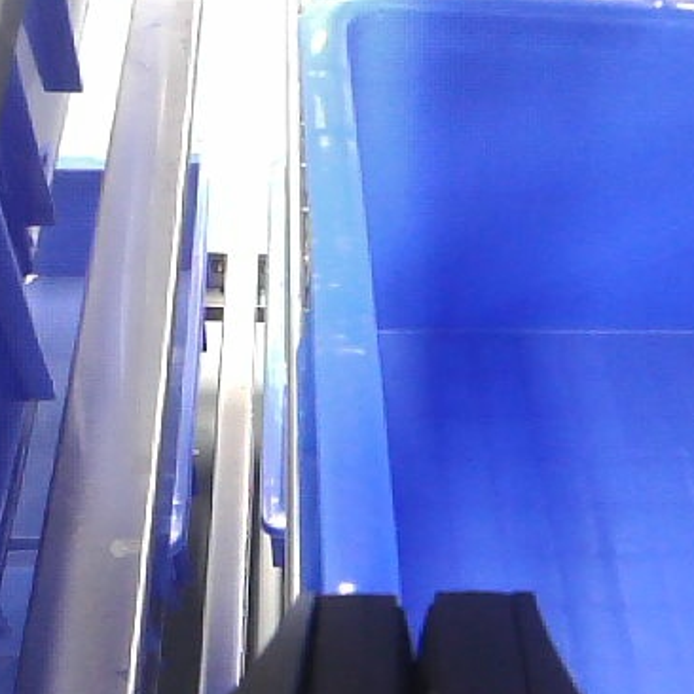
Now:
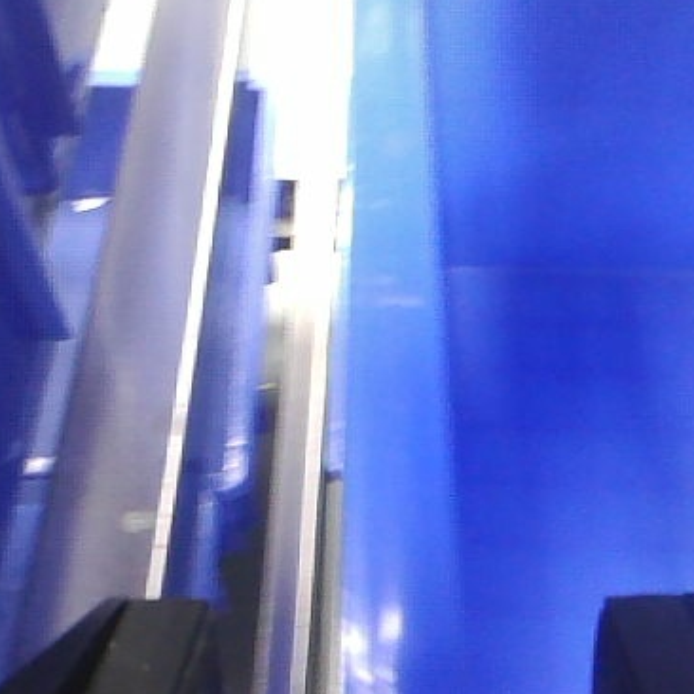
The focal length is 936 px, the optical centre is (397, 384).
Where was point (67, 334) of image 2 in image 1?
[52, 395]
